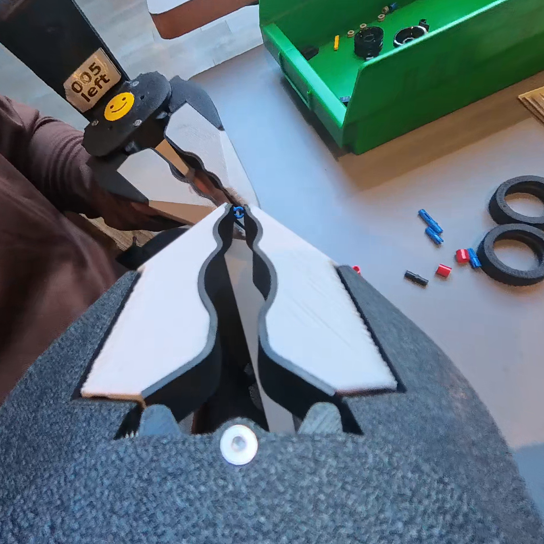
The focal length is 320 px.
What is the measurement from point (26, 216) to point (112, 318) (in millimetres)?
260

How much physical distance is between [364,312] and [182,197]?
4.74 inches

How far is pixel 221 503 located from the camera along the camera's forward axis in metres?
0.048

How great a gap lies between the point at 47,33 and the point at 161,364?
0.195 meters

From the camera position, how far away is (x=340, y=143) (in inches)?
10.77

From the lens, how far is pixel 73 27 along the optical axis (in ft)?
0.517

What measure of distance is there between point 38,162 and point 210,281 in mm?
338

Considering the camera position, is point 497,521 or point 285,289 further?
point 285,289

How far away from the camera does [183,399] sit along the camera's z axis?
0.070 m

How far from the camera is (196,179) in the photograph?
0.224 m

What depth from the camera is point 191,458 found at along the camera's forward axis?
0.171 ft

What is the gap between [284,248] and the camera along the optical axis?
4.18 inches

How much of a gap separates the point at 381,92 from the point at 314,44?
0.652ft

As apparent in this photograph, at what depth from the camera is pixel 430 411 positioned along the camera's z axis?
6.7cm

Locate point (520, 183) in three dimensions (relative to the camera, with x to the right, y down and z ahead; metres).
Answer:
(0.182, -0.067, 0.250)

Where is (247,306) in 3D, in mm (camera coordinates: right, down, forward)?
(-22, 28, 272)

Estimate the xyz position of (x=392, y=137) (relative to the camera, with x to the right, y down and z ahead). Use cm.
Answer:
(11.2, -12.7, 30.1)

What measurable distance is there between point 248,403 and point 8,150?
0.355m

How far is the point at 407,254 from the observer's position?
261 mm
